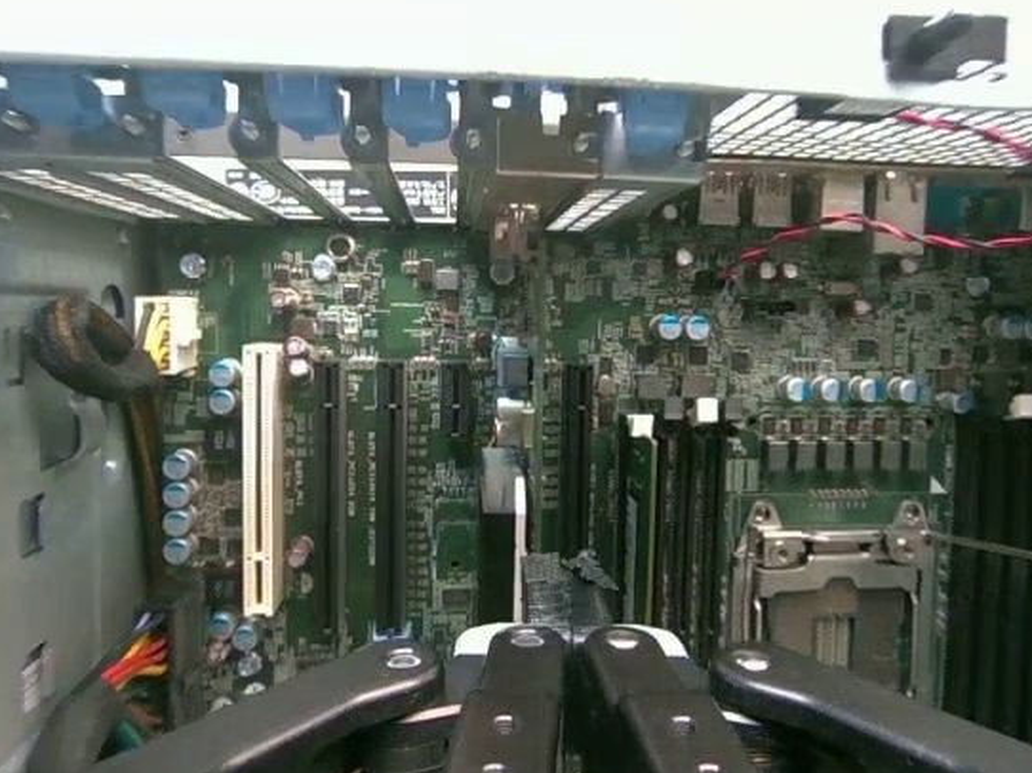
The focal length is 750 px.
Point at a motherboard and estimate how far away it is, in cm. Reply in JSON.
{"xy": [703, 406], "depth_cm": 24.2}
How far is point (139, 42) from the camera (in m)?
0.094
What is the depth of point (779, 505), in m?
0.263
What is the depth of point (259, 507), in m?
0.238
